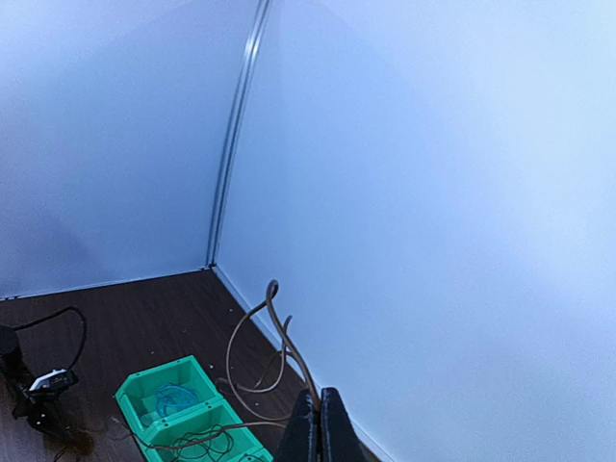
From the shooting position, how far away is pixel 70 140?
607mm

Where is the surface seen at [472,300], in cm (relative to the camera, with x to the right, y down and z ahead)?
(24.7, 11.1, 45.7)

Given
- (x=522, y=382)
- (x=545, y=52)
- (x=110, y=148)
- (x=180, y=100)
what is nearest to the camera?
(x=545, y=52)

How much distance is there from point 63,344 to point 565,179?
993 mm

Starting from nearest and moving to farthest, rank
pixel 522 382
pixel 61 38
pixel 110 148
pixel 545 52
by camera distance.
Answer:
1. pixel 545 52
2. pixel 522 382
3. pixel 61 38
4. pixel 110 148

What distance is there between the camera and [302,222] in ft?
2.393

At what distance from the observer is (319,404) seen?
0.267 ft

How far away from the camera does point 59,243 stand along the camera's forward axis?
0.693 meters

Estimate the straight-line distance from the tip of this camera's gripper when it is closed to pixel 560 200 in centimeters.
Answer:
42.7

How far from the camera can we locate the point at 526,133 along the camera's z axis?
37.1 centimetres

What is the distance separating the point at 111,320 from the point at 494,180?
2.842 feet

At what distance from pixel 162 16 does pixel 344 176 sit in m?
0.581

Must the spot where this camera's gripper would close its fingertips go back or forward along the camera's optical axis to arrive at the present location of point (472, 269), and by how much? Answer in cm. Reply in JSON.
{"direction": "forward", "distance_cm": 36.3}

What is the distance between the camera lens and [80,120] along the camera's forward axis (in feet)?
1.981

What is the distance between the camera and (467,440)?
1.489 feet

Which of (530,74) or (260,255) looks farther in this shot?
(260,255)

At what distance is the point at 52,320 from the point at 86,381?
213 mm

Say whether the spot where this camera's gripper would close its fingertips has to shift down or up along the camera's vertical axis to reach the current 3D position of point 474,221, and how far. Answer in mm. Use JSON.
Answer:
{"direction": "up", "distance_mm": 65}

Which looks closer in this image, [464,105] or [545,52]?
[545,52]

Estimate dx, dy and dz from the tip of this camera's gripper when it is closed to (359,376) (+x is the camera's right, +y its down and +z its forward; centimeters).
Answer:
(9.7, 25.7, 54.5)

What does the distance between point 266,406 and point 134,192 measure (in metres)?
0.636

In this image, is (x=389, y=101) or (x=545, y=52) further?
(x=389, y=101)

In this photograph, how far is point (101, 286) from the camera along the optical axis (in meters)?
0.780

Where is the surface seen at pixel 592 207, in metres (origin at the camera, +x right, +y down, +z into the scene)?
(0.363, -0.028, 0.315)

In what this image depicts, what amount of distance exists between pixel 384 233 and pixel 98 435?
25.96 inches

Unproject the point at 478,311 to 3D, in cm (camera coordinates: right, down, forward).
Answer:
(25.6, 12.7, 44.9)

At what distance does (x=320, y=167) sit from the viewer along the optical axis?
673mm
